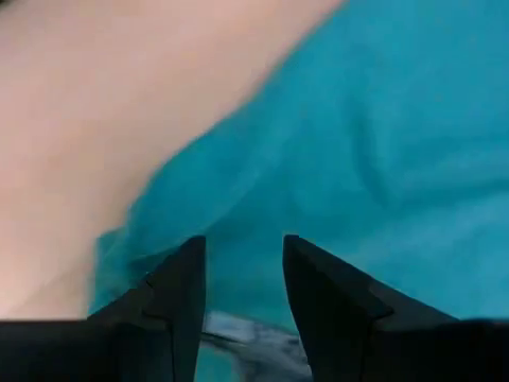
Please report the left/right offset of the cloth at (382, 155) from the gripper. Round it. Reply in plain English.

In the left-right direction, the cloth at (382, 155) is displaced from the claw by 7 centimeters to the right.

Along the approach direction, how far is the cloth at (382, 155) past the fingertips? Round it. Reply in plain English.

The approach depth from the fingertips to the cloth at (382, 155) is about 7 centimeters.

